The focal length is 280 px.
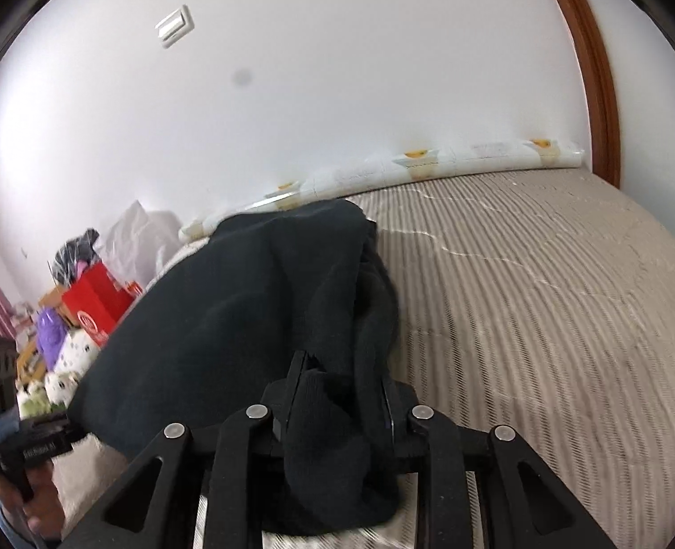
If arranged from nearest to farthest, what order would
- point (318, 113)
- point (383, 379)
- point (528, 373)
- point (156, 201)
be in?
point (383, 379) < point (528, 373) < point (318, 113) < point (156, 201)

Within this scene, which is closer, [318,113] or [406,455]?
[406,455]

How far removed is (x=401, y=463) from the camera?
61 millimetres

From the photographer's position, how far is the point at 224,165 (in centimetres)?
54.6

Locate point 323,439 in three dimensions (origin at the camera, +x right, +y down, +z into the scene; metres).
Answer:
(-0.004, 0.050, 0.072)

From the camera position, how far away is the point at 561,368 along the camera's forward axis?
0.412 ft

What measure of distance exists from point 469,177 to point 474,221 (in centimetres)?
16.2

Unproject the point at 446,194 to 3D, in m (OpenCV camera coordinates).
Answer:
(0.161, -0.119, 0.375)

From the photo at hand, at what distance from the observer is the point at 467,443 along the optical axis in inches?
2.41

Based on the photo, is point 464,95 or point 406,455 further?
point 464,95

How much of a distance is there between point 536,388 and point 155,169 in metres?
0.82

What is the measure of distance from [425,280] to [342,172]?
1.053 ft

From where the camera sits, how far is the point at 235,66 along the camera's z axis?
406mm

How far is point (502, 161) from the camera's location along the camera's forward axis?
38.9 cm

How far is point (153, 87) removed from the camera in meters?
0.43

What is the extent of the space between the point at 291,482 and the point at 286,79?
1.865 ft

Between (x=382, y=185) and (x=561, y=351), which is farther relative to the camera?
(x=382, y=185)

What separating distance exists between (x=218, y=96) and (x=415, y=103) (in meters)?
0.40

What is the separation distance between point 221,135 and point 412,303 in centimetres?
54.1

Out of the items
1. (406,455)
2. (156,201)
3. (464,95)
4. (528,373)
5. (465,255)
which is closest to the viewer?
(406,455)

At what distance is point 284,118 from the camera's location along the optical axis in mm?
479

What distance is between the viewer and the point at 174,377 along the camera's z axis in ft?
0.40

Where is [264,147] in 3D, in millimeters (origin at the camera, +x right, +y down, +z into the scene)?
(-150, -264, 515)
